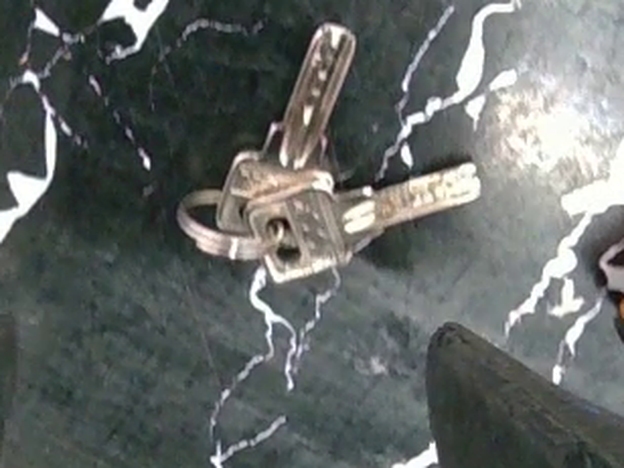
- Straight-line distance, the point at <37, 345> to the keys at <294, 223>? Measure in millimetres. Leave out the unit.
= 61
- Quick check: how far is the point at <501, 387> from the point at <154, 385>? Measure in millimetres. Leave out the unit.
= 89
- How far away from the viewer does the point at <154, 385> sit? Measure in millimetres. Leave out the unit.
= 181
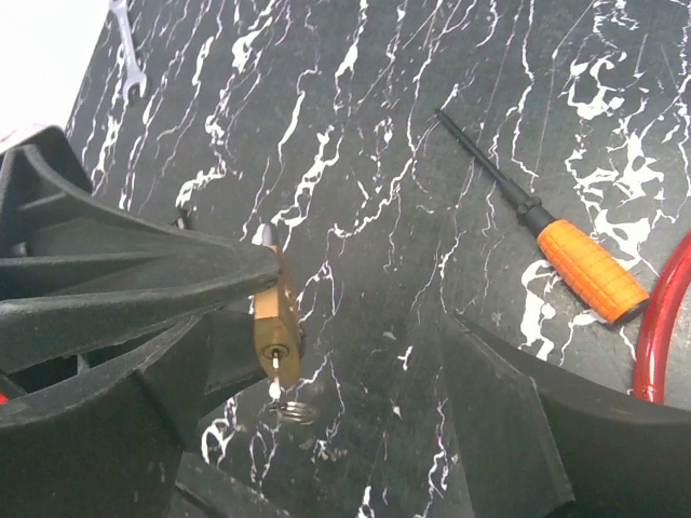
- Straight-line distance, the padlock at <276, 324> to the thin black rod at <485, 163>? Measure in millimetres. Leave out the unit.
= 220
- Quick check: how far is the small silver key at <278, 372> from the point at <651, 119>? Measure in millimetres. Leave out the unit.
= 265
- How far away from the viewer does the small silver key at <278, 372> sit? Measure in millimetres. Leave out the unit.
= 147
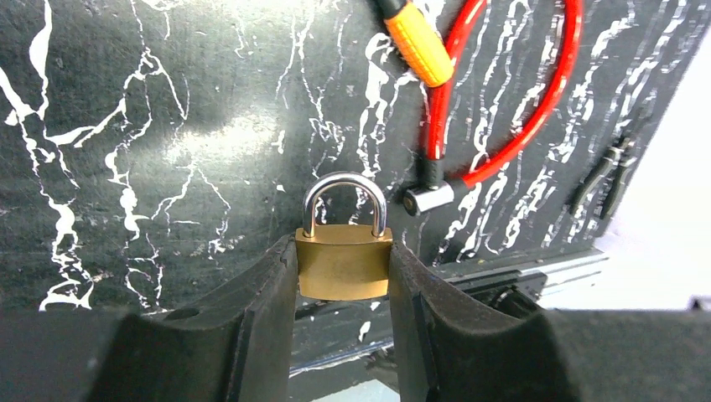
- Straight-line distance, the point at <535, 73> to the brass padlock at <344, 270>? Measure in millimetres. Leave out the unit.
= 323
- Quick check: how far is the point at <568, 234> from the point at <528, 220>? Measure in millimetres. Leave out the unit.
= 125
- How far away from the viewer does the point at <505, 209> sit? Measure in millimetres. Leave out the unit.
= 429
